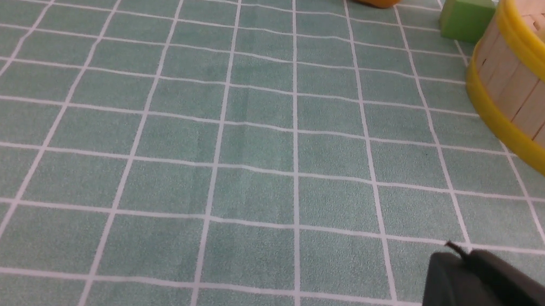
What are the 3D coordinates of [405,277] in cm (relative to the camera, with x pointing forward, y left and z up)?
(25.4, -7.0, -6.5)

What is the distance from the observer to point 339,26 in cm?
43.4

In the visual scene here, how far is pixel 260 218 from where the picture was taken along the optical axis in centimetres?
27.0

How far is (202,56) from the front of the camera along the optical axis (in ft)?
1.22

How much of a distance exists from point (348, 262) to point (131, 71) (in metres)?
0.20

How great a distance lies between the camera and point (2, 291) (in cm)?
22.0

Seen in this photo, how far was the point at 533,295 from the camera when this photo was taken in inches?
3.73

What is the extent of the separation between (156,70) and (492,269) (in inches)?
11.54

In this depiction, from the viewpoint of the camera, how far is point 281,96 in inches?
13.82

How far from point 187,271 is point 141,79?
0.16 meters

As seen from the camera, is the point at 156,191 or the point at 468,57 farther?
the point at 468,57

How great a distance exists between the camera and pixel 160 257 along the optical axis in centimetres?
24.3

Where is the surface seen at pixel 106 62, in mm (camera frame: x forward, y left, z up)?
(352, 119, 65)

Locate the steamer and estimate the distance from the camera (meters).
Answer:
(533, 112), 0.321 meters

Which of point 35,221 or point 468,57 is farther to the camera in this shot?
point 468,57

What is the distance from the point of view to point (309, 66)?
0.38m

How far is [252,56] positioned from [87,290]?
22.1 centimetres

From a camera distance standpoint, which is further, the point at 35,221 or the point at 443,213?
the point at 443,213
